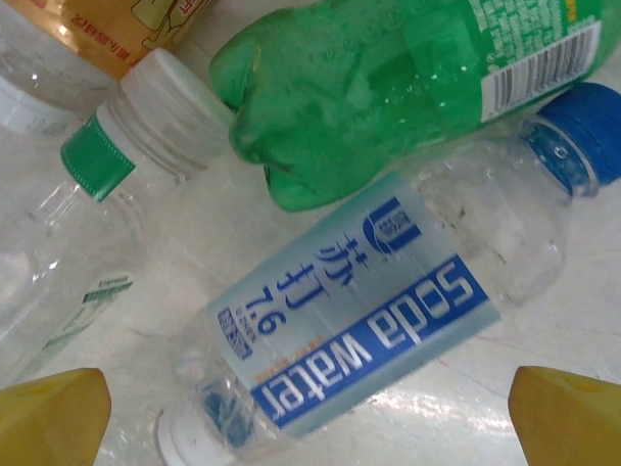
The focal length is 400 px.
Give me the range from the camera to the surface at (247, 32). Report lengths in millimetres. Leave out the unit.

120

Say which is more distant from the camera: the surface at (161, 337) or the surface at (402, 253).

surface at (161, 337)

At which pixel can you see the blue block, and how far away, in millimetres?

Not in the image

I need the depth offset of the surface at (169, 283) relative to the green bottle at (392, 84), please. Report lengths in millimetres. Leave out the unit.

73

